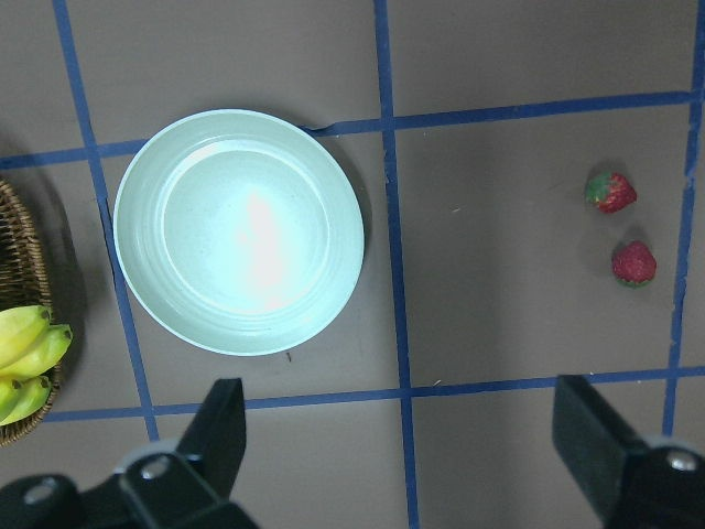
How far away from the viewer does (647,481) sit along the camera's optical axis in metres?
0.09

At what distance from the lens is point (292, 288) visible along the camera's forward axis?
432 millimetres

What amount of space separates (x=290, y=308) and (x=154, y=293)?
111 millimetres

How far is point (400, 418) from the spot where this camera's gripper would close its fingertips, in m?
0.33

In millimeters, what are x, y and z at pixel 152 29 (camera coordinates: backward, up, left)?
(-386, 176, 157)

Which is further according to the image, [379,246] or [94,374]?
[94,374]

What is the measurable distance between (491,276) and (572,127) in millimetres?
133

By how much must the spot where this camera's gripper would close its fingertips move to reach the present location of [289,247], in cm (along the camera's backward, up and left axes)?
(-26.5, 5.2, 7.1)

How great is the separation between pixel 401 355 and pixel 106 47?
0.34m

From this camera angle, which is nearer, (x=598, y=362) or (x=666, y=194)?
(x=666, y=194)

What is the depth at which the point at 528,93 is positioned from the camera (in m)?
0.39

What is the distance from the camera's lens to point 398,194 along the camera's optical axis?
1.366 feet

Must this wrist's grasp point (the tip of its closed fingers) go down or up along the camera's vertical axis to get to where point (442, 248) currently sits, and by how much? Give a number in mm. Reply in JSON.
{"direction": "up", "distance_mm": 51}

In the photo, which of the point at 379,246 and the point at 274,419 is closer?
the point at 379,246

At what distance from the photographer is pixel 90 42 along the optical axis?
0.39 m

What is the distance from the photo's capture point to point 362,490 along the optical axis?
19.52 inches

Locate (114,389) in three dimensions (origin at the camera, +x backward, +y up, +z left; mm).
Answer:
(-469, -115, 225)

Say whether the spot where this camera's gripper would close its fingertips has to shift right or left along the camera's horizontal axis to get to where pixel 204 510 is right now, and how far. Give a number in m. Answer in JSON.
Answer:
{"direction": "left", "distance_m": 0.036}

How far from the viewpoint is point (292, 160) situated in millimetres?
402

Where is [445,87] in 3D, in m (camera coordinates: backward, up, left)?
(-0.394, 0.134, -0.065)

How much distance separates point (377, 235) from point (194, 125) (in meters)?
0.17

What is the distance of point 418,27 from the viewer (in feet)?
1.26

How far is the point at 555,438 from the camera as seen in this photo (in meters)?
0.14

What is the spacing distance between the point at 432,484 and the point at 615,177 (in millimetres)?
320

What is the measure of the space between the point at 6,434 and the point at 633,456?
0.51 meters
